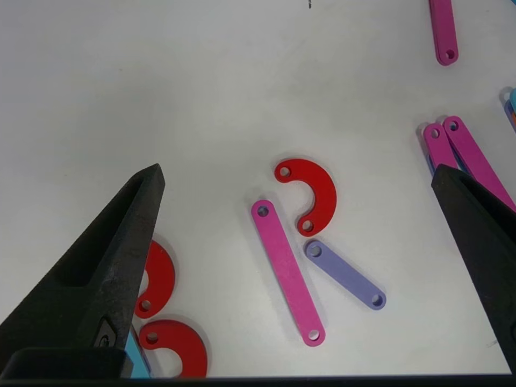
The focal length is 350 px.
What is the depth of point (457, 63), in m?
0.331
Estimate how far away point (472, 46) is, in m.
0.334
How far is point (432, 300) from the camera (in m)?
0.318
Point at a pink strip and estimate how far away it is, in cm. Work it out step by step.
Location: (271, 233)
Edges: (258, 201), (317, 345)
Size in pixels = √((317 - 258)² + (345 - 201)²) = 156 px
Physical size ≈ 13.1 cm
Distance = focal length · physical size / size in pixels = 350 · 13.1 / 156 = 29.4 cm
